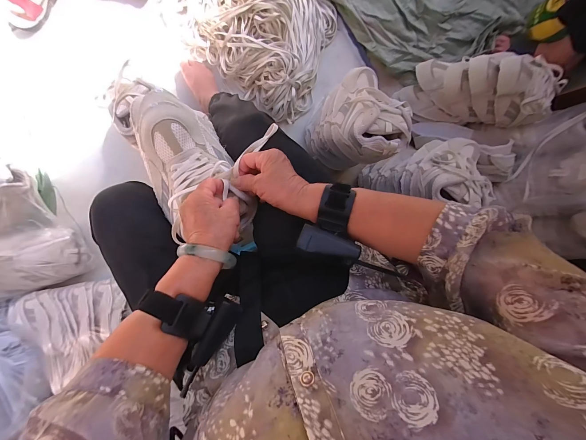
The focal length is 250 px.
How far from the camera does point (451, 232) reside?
0.232 meters

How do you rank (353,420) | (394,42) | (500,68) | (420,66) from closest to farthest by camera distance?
(353,420) < (500,68) < (420,66) < (394,42)

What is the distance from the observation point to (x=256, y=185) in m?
0.315

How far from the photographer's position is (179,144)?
1.145ft

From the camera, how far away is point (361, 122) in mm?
446

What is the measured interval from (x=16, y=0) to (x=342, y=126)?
0.945 m

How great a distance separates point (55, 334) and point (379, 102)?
34.71 inches

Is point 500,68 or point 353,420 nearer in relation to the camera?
point 353,420

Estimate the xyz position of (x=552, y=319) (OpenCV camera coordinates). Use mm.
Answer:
(176, 68, 170)

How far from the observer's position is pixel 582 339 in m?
0.156

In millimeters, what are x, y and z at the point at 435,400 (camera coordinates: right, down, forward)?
(89, 113, 157)

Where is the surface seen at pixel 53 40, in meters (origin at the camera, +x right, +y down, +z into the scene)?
(-0.680, -0.508, 0.710)

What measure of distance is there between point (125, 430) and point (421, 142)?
2.502 feet

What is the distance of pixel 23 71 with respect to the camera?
706 millimetres

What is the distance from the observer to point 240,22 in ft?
2.231

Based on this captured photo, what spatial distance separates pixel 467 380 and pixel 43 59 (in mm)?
1139

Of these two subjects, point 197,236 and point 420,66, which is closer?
point 197,236

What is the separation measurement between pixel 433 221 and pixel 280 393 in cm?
20.0

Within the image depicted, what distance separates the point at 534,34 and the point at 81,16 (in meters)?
1.338

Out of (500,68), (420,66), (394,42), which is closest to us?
(500,68)

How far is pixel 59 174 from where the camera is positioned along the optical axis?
0.723m

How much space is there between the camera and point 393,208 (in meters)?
0.264

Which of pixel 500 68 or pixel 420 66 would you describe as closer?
pixel 500 68
